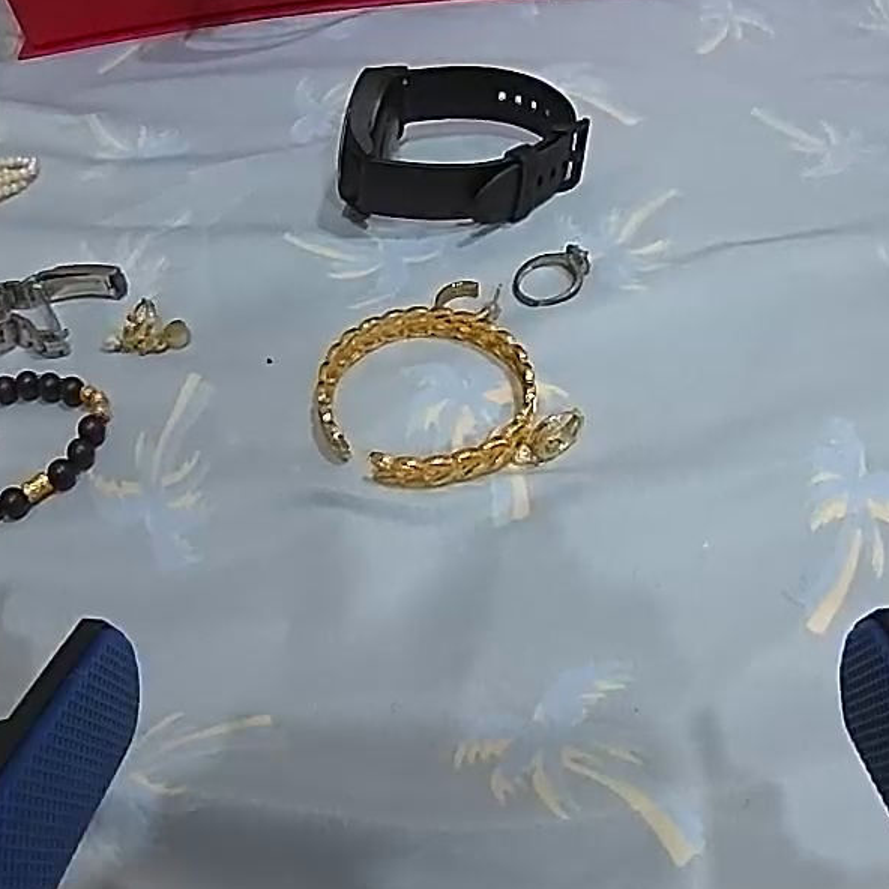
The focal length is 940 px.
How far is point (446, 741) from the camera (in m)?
0.19
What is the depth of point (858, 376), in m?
0.25
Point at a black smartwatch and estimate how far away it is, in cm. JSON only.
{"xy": [391, 98], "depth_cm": 29.4}
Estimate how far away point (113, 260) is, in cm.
29.2
